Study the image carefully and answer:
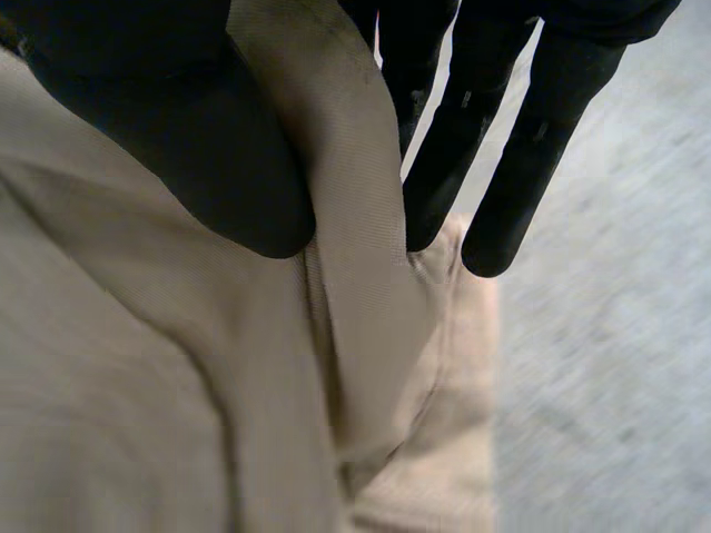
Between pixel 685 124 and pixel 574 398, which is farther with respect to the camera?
pixel 685 124

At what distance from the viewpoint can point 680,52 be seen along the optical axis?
641 millimetres

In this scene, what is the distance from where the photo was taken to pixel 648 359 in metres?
0.48

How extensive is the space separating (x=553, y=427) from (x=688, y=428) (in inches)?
5.43

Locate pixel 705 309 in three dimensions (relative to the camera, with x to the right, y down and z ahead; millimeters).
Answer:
(401, 50, 501)

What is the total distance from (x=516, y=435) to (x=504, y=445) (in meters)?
0.02

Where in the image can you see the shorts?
(355,221)

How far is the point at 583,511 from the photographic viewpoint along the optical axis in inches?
16.19

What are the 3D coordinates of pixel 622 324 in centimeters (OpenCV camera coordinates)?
(30.1, 6.5, 49.4)

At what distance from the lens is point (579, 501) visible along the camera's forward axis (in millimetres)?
415

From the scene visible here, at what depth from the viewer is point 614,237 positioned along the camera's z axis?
53.5 centimetres

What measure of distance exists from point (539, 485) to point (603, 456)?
2.90 inches

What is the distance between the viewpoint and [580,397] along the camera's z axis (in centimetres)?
45.7

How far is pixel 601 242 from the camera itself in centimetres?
53.2

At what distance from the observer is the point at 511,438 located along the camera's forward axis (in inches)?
17.31

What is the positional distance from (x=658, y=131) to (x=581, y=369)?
1.185ft

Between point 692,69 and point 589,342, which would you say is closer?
point 589,342
